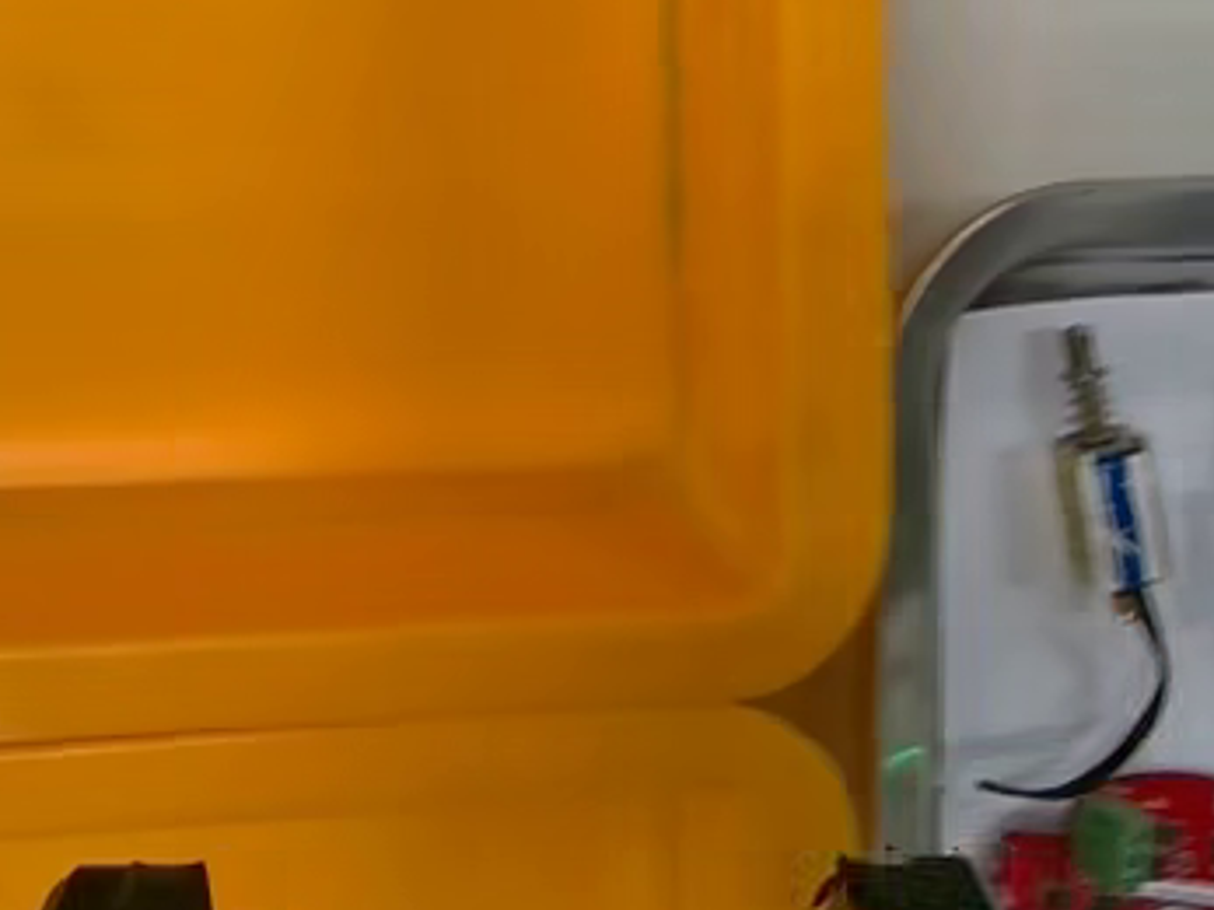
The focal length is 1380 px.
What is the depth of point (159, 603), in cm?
21.7
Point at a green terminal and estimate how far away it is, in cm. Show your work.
Position in the image: (1110, 845)
Edge pixels: (1112, 796), (1112, 894)
Span in the image = 894 − 796 = 98 px
True span ≈ 2.0 cm
Distance = focal length × true span ÷ span in the image = 1380 × 2.0 ÷ 98 = 28.2 cm
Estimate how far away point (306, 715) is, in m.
0.209
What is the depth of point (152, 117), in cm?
25.7
